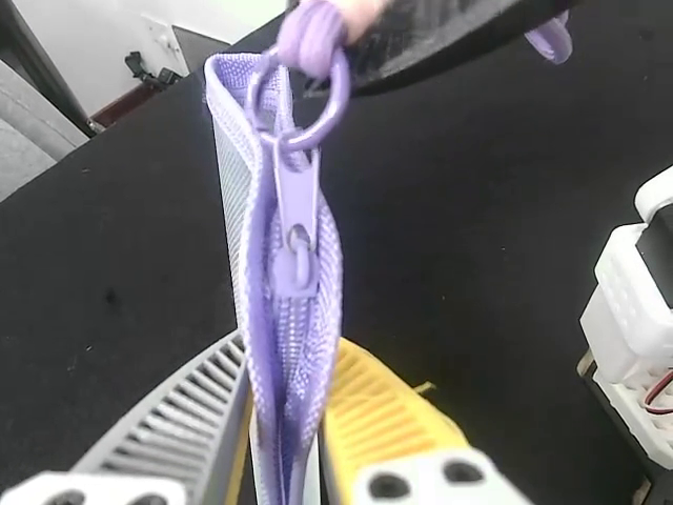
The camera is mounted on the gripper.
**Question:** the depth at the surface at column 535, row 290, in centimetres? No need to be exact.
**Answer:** Roughly 31 centimetres from the viewpoint.

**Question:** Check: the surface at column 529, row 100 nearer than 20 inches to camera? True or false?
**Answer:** True

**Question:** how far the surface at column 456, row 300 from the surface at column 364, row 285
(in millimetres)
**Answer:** Around 62 millimetres, point to point.

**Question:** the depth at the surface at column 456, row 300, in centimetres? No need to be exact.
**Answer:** About 31 centimetres from the camera.

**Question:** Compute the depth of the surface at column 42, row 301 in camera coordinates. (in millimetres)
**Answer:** Somewhere near 341 millimetres.

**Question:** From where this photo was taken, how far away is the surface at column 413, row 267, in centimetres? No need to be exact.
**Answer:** 33 centimetres from the camera.

